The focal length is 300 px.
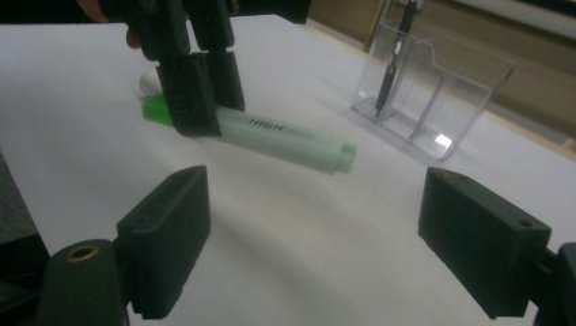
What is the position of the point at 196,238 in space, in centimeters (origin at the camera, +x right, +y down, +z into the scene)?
(-2.6, 2.2, 8.4)

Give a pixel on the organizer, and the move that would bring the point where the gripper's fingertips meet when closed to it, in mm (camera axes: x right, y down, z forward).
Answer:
(440,87), offset (140, -80, 174)

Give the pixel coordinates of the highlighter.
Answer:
(285, 139)

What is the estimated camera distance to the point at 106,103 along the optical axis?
27.8cm

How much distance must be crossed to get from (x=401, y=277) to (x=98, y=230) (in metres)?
0.197

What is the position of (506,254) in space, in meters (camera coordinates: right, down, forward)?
(0.050, 0.021, 0.066)

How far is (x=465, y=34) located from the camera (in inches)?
57.95

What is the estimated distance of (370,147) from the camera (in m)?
0.312

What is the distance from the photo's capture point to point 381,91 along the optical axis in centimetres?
33.2

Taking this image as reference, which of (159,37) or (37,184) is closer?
(159,37)

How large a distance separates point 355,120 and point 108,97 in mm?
263

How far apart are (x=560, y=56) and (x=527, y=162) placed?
1375 mm

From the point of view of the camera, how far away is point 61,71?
0.997 ft

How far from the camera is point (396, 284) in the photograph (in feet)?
0.632

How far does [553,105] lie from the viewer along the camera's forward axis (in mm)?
1371

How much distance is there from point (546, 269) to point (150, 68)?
1.243ft

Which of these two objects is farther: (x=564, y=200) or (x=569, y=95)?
(x=569, y=95)

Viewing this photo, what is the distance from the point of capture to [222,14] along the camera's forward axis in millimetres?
164

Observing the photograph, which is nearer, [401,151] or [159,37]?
[159,37]
